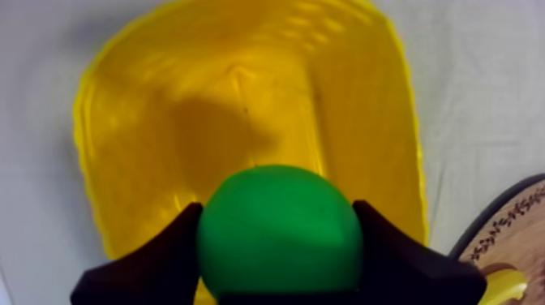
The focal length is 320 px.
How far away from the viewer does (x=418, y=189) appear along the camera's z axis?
6.62 inches

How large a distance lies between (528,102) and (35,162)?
56.8 cm

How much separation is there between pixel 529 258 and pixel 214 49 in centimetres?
44.5

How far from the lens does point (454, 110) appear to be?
281mm

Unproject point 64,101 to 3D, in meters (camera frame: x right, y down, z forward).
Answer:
(-0.211, -0.054, 0.265)

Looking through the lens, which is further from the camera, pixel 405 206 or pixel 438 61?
pixel 438 61

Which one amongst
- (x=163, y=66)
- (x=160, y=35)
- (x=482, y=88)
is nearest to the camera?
(x=160, y=35)

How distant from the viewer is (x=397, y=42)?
15.0 cm

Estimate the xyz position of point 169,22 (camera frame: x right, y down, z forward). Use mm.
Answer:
(-60, -77, 164)

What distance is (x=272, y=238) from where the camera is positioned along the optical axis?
0.099 metres

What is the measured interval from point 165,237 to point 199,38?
14.8 cm

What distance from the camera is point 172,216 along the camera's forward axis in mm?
238

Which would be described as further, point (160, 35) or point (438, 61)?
point (438, 61)

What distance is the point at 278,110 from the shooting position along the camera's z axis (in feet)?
0.852

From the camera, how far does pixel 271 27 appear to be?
20.3 cm

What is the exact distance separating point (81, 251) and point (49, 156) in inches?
4.27

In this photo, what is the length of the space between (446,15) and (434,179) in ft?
0.575

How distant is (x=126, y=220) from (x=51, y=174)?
0.172 meters

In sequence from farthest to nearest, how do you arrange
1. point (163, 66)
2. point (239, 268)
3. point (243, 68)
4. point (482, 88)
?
point (482, 88) > point (243, 68) > point (163, 66) > point (239, 268)

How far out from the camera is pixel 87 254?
0.286 meters

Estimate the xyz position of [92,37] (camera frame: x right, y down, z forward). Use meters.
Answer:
(-0.176, -0.115, 0.257)

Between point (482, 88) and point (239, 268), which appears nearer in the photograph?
point (239, 268)

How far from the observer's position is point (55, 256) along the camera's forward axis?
0.285 m
